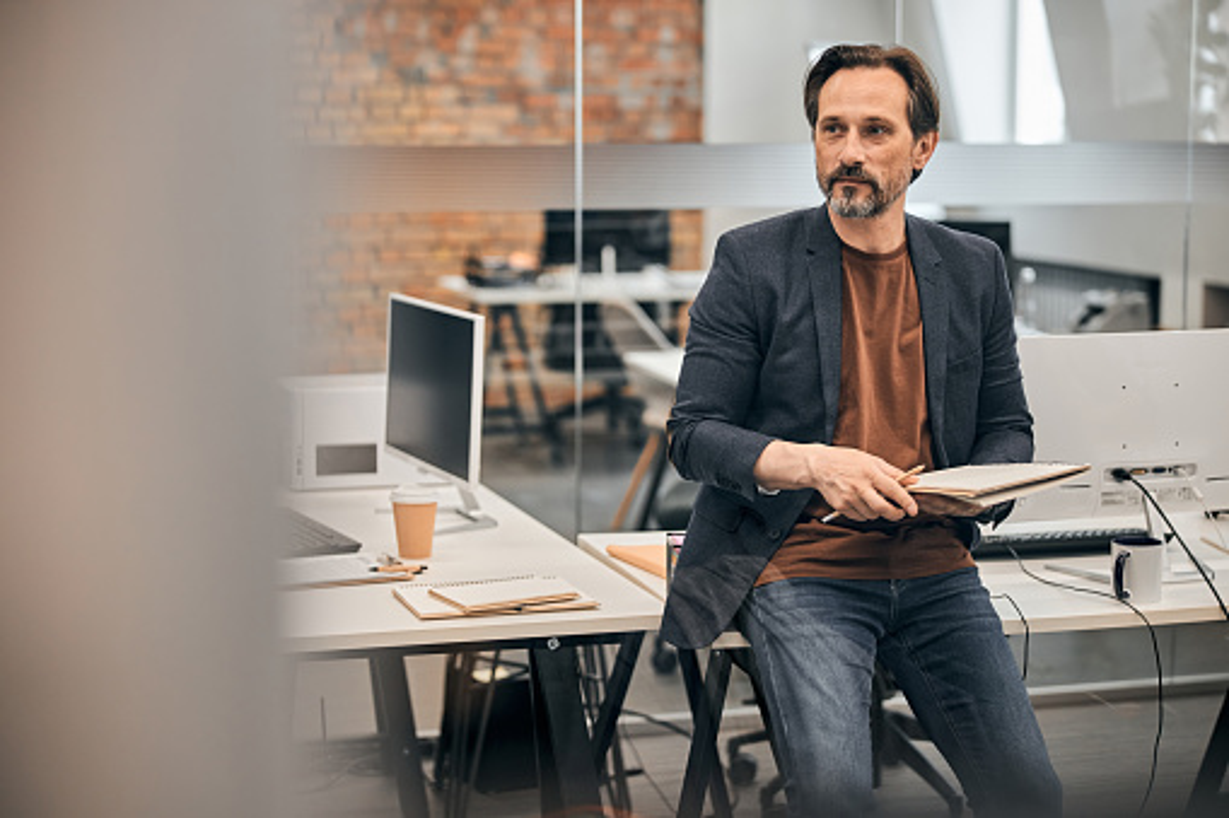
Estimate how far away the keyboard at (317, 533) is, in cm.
271.0
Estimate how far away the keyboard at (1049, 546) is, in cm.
287.1
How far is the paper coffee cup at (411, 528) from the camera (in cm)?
271.1
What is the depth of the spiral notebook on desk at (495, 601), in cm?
236.1
